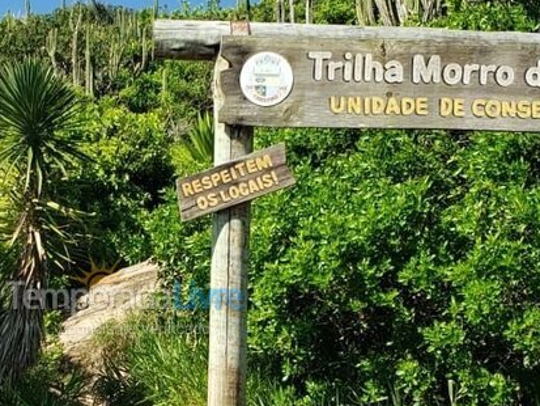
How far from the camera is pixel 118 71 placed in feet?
75.6

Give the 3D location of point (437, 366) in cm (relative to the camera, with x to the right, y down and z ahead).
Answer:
(97, 96, 629)

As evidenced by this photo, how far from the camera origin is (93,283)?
477 inches

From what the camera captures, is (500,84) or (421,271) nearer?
(500,84)

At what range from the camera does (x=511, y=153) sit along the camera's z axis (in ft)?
20.7

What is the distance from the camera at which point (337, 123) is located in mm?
4361

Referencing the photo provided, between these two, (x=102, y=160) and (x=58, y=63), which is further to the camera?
(x=58, y=63)

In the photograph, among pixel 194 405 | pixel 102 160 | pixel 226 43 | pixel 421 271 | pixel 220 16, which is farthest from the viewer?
pixel 220 16

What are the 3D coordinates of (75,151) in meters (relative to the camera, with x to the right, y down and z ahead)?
(-1.98, -0.53, 10.61)

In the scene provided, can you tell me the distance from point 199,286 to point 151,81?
1331cm

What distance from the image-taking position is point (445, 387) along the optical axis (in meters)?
6.77

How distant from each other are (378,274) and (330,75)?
222 cm

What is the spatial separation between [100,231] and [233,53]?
783 centimetres

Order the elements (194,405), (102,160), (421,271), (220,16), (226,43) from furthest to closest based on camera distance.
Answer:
(220,16) → (102,160) → (194,405) → (421,271) → (226,43)

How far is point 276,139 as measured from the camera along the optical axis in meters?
8.16

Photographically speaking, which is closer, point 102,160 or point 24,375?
point 24,375

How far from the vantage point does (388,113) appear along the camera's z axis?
441cm

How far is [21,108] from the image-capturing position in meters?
10.2

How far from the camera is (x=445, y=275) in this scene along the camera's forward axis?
604cm

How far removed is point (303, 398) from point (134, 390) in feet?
8.73

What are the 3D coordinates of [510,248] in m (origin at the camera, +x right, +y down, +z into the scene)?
(1.25, 0.25, 5.78)

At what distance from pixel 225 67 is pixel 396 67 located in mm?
707

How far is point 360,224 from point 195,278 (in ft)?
7.55
